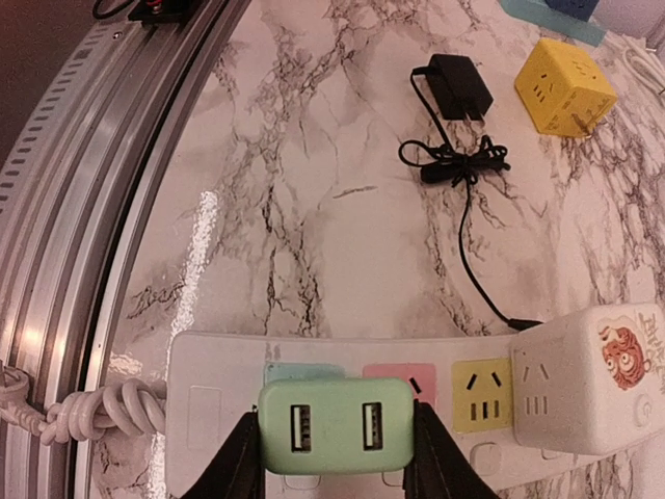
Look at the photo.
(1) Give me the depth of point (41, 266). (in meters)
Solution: 0.182 metres
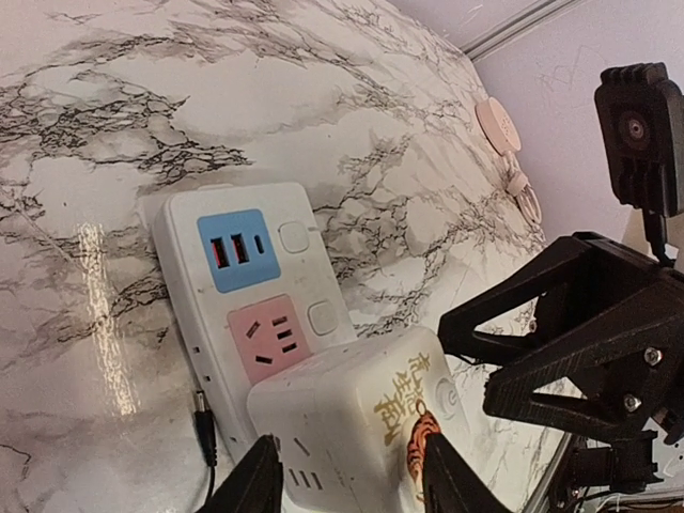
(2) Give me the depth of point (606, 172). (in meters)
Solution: 0.525 metres
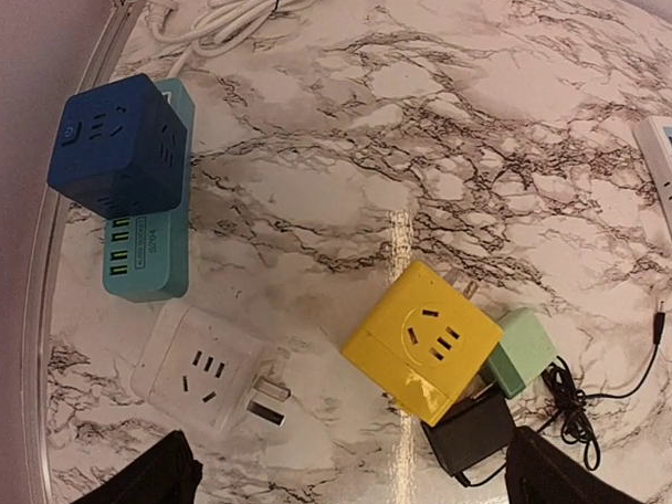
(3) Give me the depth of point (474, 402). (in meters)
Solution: 0.192 metres
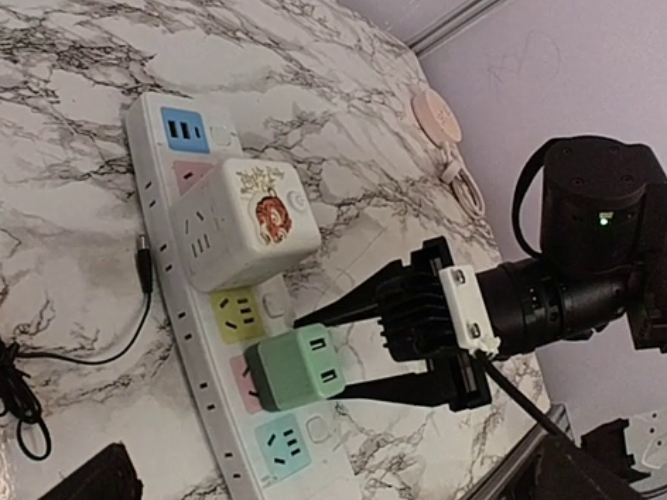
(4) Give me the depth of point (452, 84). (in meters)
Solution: 0.861 metres
